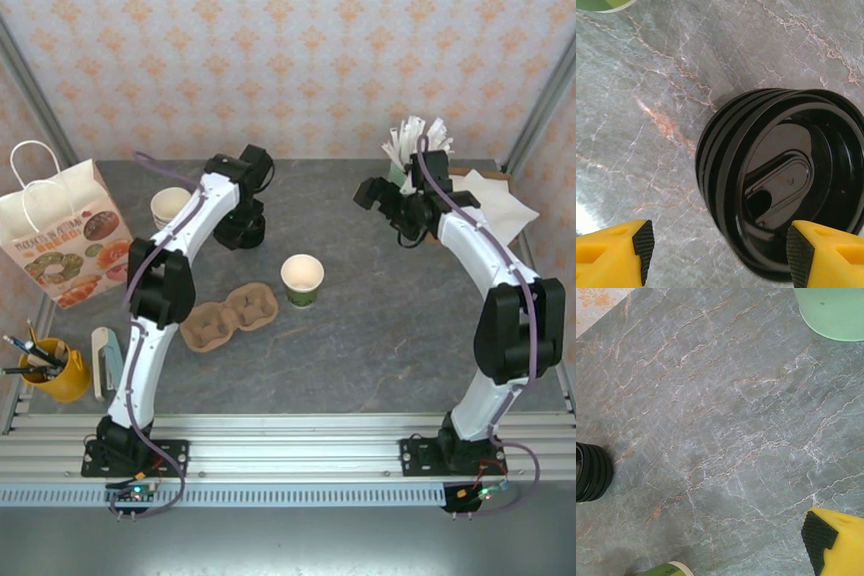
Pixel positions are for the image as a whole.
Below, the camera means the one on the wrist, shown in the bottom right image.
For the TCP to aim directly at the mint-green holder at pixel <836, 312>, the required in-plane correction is eleven centimetres right and eight centimetres up.
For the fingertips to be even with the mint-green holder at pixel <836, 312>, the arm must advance twelve centimetres.
